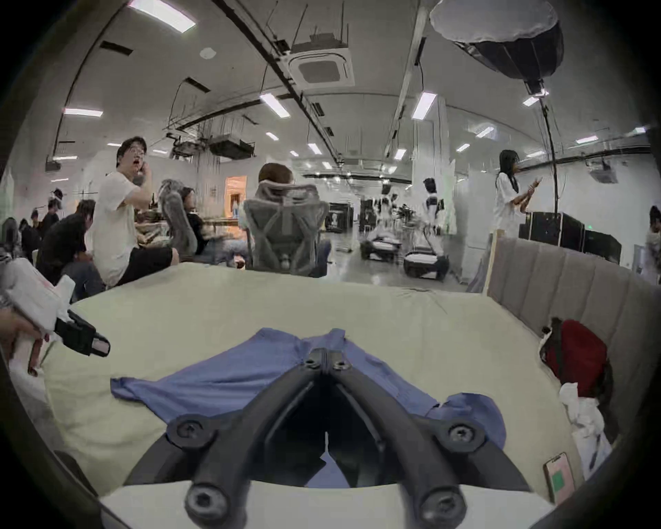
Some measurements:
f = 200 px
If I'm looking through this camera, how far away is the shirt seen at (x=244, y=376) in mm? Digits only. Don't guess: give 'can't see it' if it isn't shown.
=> 353
